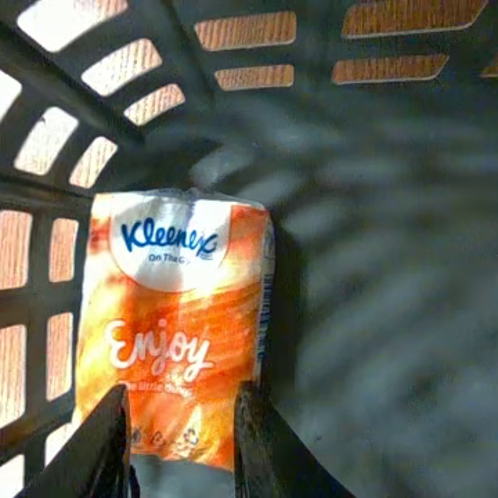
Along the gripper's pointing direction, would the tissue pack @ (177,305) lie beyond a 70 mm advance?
no
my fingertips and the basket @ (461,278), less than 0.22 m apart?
yes
